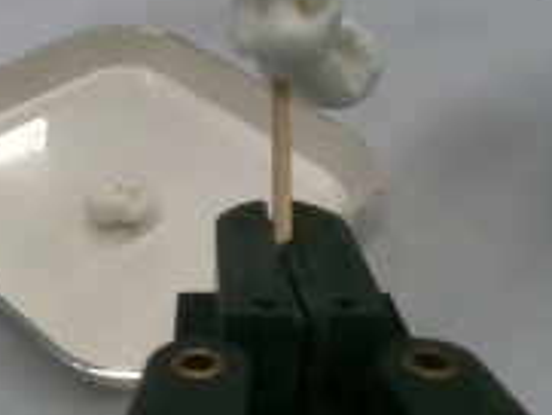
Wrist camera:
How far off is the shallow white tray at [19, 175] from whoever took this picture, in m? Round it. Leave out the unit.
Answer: 0.24
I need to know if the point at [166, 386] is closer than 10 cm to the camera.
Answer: yes
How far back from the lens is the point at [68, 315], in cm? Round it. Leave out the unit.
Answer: 20
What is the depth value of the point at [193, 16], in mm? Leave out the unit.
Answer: 359
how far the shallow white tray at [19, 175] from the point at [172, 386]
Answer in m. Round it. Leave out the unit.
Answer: 0.19
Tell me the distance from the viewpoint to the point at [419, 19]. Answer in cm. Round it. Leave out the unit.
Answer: 41
